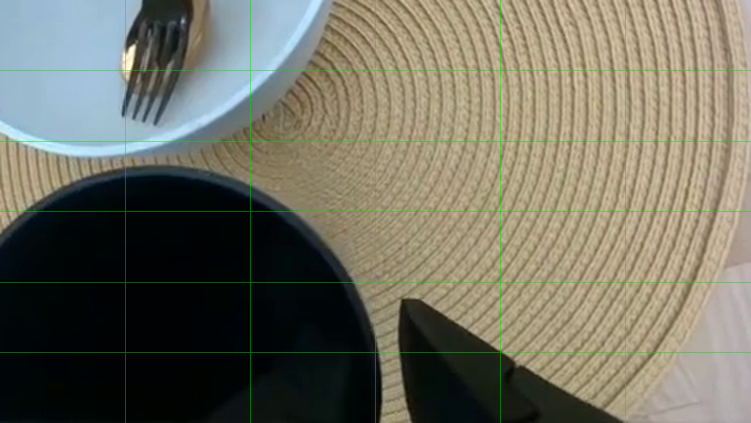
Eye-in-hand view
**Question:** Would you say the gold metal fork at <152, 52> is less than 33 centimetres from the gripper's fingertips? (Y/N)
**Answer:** Y

